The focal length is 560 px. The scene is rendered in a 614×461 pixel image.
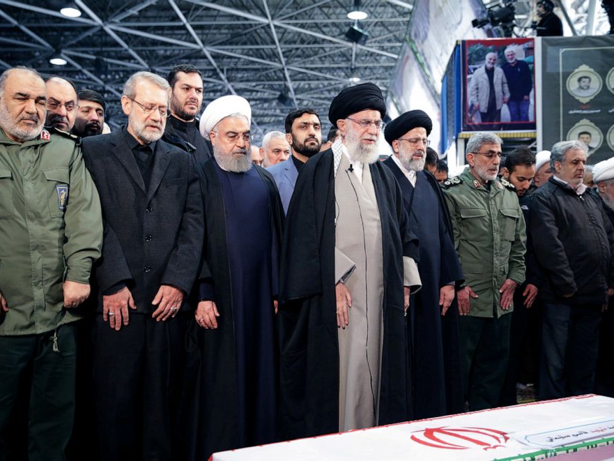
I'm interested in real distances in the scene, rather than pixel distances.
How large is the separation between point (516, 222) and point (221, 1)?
403 inches

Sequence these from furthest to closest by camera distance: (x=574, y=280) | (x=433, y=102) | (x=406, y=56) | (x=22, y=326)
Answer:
(x=406, y=56) → (x=433, y=102) → (x=574, y=280) → (x=22, y=326)

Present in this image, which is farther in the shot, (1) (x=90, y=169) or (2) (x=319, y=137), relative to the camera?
(2) (x=319, y=137)

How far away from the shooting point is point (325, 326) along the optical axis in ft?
8.78

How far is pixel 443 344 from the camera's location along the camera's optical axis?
3334mm

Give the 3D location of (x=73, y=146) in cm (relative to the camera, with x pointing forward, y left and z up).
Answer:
(265, 111, 40)

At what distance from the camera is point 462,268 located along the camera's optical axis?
3622 mm

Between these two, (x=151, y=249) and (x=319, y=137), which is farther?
(x=319, y=137)

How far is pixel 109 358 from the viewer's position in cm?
252

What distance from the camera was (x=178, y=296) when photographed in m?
2.61

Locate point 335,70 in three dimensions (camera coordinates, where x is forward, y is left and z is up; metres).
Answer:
(16.81, -0.86, 4.85)

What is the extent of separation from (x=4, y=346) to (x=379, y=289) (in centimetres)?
173

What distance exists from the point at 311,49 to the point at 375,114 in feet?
43.9

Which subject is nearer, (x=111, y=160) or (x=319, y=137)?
(x=111, y=160)

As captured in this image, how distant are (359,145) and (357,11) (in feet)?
28.6

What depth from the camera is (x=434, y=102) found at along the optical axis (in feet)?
31.3

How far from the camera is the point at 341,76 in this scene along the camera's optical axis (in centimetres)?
1712

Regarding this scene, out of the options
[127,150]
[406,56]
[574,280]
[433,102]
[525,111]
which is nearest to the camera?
[127,150]

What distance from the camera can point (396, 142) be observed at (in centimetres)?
346

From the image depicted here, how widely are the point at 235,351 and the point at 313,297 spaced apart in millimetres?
471

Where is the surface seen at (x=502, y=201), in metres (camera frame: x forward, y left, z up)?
(3.79, -1.33, 0.19)

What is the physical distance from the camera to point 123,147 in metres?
2.75

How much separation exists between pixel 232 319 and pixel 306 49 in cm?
1405
